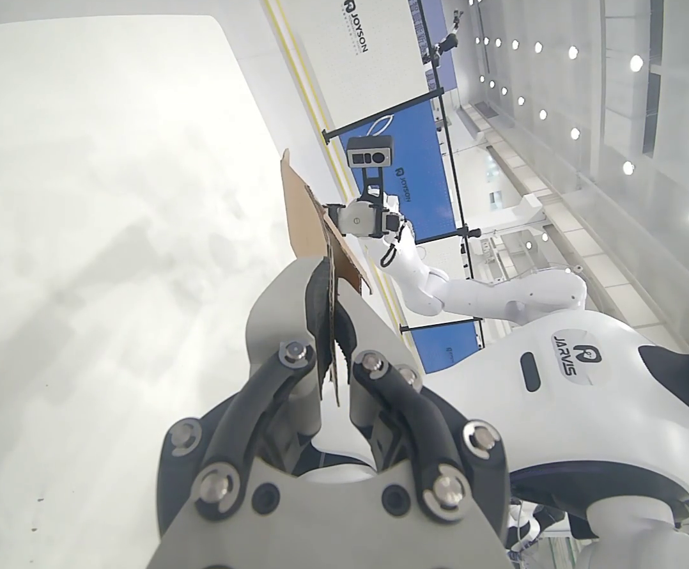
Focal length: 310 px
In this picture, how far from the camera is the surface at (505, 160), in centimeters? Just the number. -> 676.6
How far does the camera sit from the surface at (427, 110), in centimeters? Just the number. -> 278.3
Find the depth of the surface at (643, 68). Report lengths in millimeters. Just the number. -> 3781
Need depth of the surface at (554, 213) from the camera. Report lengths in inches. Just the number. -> 231.5
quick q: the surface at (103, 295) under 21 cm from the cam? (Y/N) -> N
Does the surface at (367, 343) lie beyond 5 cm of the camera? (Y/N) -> Y
